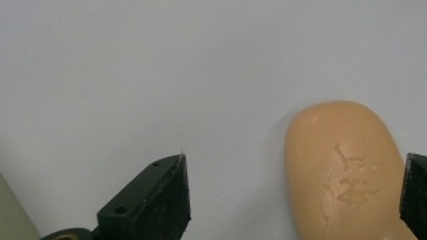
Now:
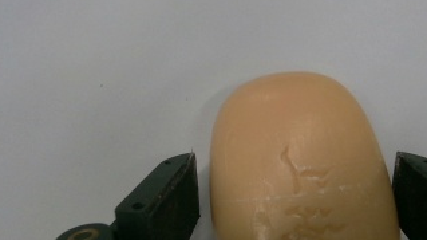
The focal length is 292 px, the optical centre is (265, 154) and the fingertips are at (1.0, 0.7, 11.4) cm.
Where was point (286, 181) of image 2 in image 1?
[339, 163]
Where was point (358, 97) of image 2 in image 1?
[379, 118]
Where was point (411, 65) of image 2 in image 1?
[416, 97]
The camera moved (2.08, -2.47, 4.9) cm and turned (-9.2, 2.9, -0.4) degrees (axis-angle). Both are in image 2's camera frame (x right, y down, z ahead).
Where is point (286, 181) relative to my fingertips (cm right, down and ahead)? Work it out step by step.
Match in image 1: (339, 163)
Lens distortion: small
With the camera's turn undone = (339, 163) rotated by (9.2, -2.9, 0.4) degrees = (324, 117)
Shift in y = 117 - 181 = -64 px
Pixels from centre = 117 - 154 = -37 px
Depth = (focal length * move down - pixels from centre * move ahead) / shift = (292 * (-2.47) - (-37) * 4.9) / (-64) = (-721.24 - (-181.3)) / (-64) = -539.94 / (-64) = 8.4 cm
Right of the camera = (x - centre x) * depth / focal length = (286 - 265) * 8.4 / 292 = 0.6 cm
Down from the camera = (y - centre y) * depth / focal length = (181 - 154) * 8.4 / 292 = 0.8 cm
From the fingertips = (right, down, depth) - fingertips = (0.6, 0.8, 8.4) - (1.0, 0.7, 11.4) = (-0.4, 0.1, -3.0) cm
Between the fingers? maybe
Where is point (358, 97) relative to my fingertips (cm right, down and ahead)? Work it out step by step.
Match in image 1: (379, 118)
Lens distortion: small
With the camera's turn undone = (379, 118) rotated by (9.2, -2.9, 0.4) degrees = (366, 71)
Shift in y = 71 - 97 = -26 px
Pixels from centre = 71 - 154 = -83 px
Depth = (focal length * move down - pixels from centre * move ahead) / shift = (292 * (-2.47) - (-83) * 4.9) / (-26) = (-721.24 - (-406.7)) / (-26) = -314.54 / (-26) = 12.1 cm
Right of the camera = (x - centre x) * depth / focal length = (358 - 265) * 12.1 / 292 = 3.9 cm
Down from the camera = (y - centre y) * depth / focal length = (97 - 154) * 12.1 / 292 = -2.4 cm
From the fingertips = (right, down, depth) - fingertips = (3.9, -2.4, 12.1) - (1.0, 0.7, 11.4) = (2.9, -3.1, 0.7) cm
Between the fingers? no
